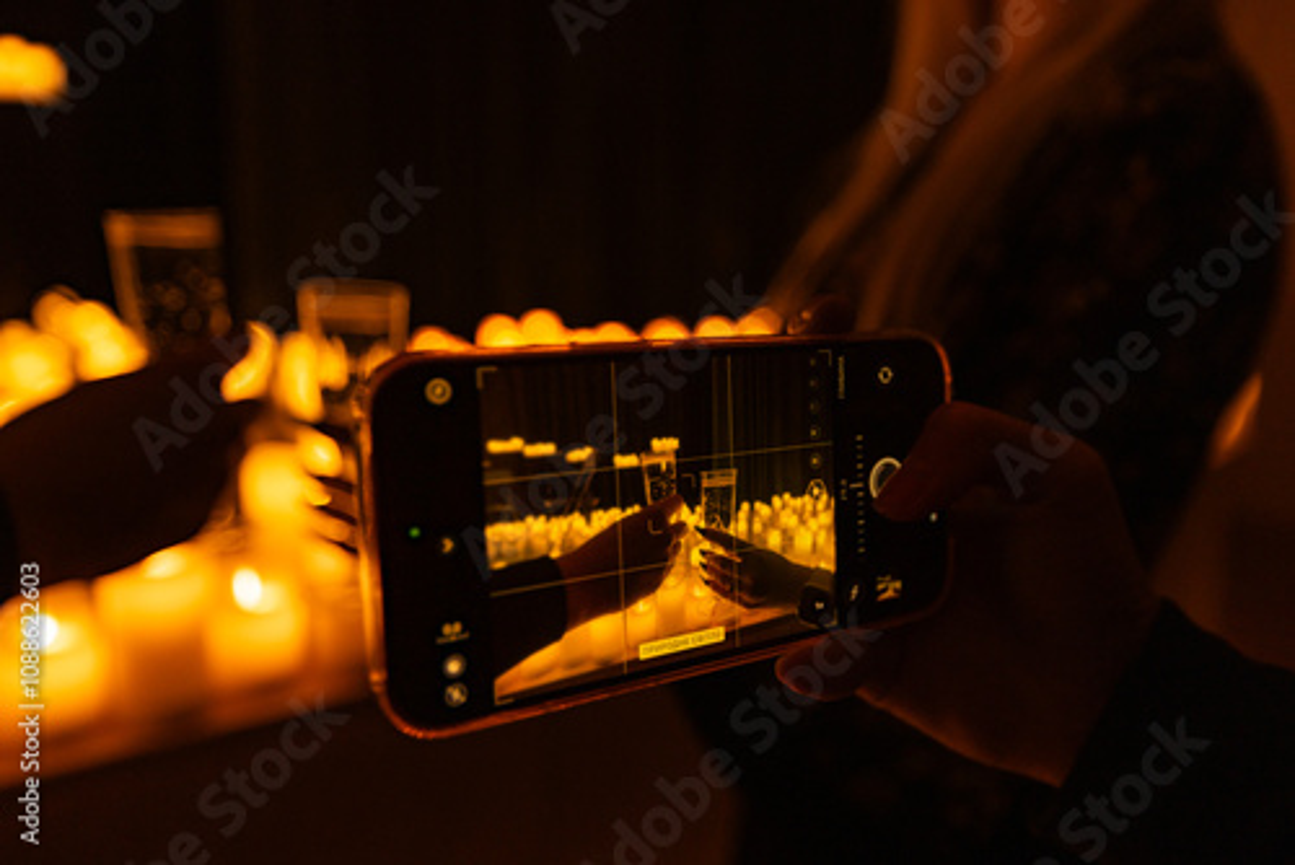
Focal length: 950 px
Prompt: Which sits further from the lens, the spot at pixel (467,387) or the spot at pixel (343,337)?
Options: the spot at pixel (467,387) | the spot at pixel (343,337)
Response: the spot at pixel (343,337)

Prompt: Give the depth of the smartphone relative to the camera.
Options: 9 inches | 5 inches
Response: 9 inches

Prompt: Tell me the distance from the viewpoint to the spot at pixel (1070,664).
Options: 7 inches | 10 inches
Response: 10 inches

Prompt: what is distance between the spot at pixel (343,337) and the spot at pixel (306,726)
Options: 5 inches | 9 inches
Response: 5 inches

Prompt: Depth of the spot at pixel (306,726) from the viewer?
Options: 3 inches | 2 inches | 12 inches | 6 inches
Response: 12 inches

